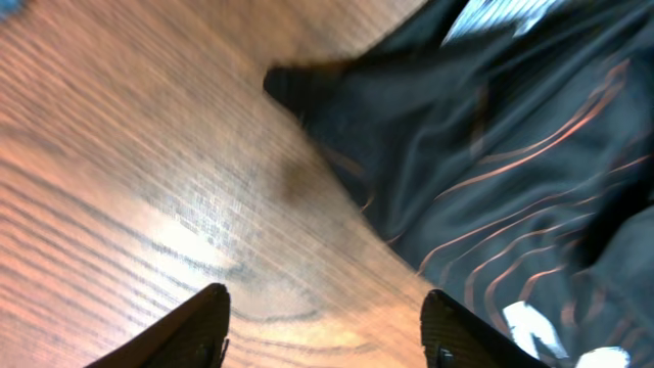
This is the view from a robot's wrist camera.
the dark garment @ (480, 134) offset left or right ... right 2 in
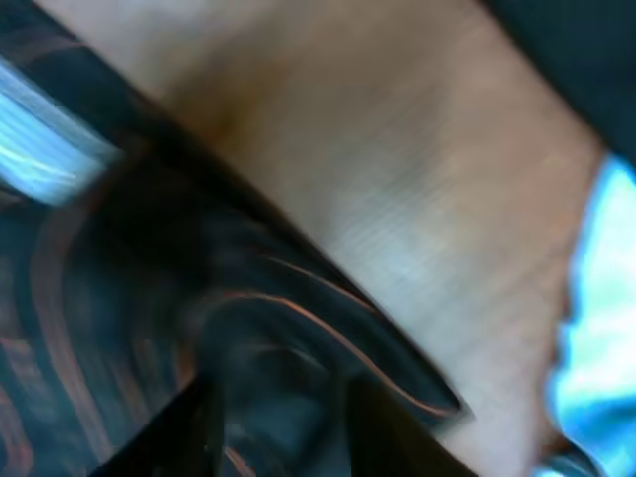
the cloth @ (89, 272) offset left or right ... left 2 in
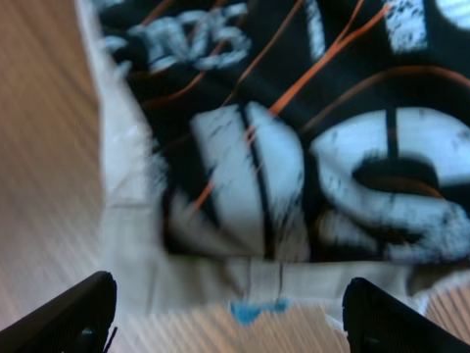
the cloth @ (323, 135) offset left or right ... right 2 in
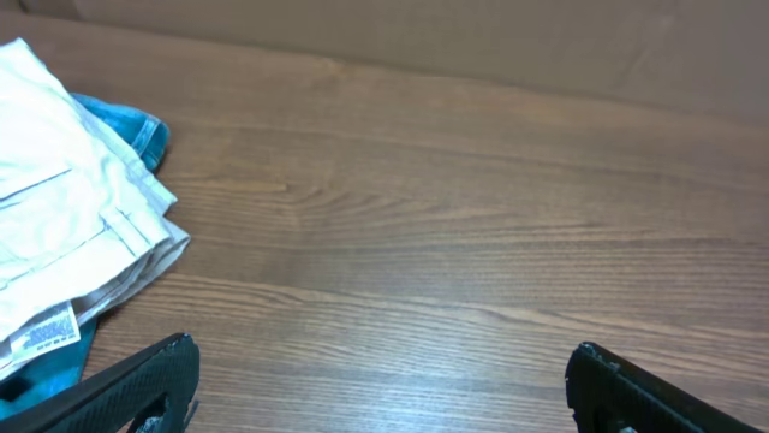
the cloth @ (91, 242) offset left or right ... left 9 in
